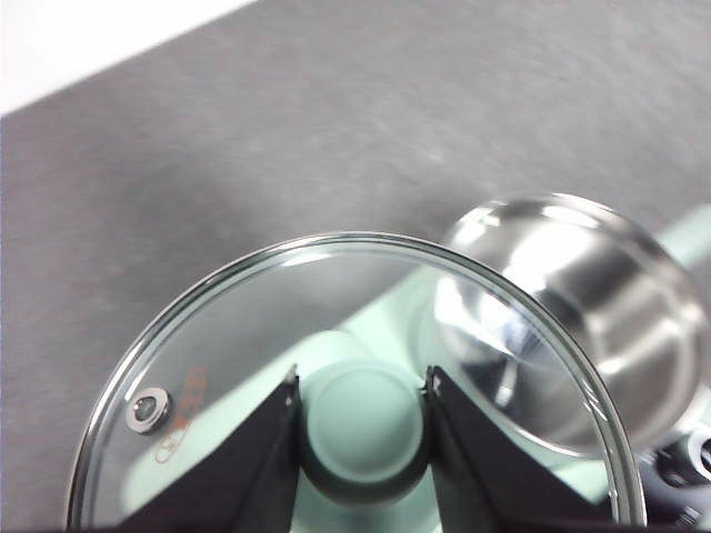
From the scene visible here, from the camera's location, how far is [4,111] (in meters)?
0.480

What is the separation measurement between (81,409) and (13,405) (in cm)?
4.9

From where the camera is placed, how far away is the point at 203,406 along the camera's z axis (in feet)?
0.496

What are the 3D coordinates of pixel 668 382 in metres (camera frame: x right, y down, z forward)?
(0.179, 0.068, 0.298)

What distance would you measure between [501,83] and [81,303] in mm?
463

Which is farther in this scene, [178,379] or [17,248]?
[17,248]

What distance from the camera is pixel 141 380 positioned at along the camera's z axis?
0.153 metres

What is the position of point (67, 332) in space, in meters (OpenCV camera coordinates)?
(-0.234, 0.052, 0.400)

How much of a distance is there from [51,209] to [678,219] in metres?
0.581

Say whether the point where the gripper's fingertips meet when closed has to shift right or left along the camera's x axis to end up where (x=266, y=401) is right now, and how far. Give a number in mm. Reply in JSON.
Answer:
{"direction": "left", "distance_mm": 21}

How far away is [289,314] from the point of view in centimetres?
16.8

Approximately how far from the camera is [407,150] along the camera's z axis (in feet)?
1.649

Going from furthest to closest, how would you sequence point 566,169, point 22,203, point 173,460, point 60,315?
point 566,169 → point 22,203 → point 60,315 → point 173,460

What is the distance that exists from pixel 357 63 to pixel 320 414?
1.658 feet

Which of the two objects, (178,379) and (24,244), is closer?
(178,379)

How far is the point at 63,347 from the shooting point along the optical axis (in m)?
0.395

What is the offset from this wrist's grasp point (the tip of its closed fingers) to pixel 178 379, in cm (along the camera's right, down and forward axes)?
(-5.7, 0.4, 3.1)

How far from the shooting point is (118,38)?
49.9 centimetres

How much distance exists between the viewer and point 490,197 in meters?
0.487

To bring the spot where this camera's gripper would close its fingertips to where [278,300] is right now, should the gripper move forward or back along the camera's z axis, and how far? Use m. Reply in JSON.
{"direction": "forward", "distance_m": 0.046}

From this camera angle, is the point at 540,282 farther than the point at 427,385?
Yes

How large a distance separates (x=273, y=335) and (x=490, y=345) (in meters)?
0.076

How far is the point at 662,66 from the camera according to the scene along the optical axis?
582 millimetres

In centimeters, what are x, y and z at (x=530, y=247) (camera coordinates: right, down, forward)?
(10.8, -1.3, 32.7)

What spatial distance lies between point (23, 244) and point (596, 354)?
0.463 metres

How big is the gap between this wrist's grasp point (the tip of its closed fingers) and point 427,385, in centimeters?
1.7

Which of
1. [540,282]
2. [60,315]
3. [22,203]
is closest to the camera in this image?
[540,282]
